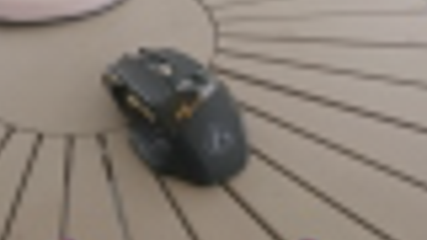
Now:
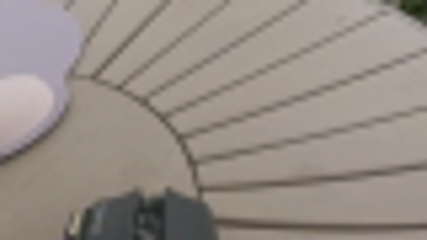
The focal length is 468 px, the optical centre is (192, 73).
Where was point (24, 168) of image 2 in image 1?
[104, 20]
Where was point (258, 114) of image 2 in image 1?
[259, 2]
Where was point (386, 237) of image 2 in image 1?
[332, 76]
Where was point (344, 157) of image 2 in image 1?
[312, 31]
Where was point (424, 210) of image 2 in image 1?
[361, 68]
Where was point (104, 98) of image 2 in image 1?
out of view
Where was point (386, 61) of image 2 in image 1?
out of view
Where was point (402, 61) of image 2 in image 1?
out of view
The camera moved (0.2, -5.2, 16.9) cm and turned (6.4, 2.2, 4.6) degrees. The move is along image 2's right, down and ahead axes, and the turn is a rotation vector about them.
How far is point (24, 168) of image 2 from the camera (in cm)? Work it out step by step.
In image 1: (104, 20)
Lens distortion: too large to triangulate
Depth by eye ~ 27.0 cm
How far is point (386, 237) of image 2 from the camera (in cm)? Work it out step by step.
In image 1: (332, 76)
Lens distortion: too large to triangulate
Depth by eye ~ 23.2 cm
